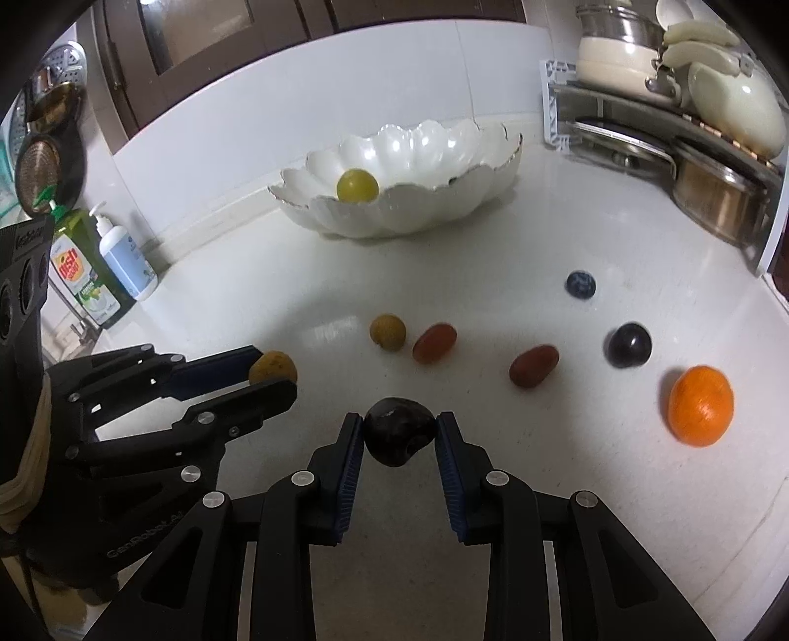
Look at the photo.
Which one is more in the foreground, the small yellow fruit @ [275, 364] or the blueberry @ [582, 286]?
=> the small yellow fruit
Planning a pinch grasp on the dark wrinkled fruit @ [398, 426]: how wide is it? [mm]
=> 28 mm
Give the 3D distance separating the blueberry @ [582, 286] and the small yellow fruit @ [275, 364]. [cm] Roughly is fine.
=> 20 cm
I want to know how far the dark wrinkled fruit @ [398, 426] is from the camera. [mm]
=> 111 mm
